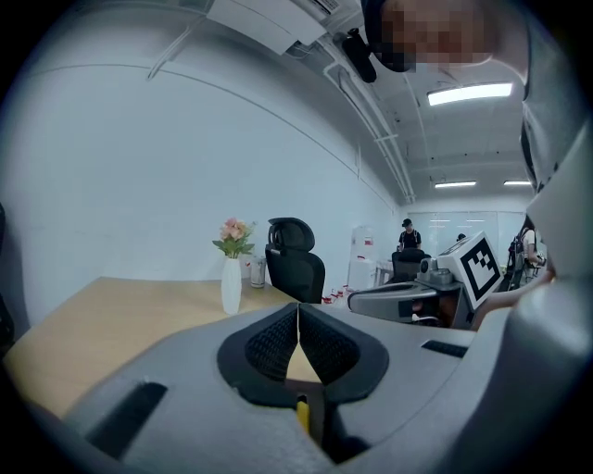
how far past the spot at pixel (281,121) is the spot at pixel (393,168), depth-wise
138 cm
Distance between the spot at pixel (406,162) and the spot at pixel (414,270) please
322 cm
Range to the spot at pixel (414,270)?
139 cm
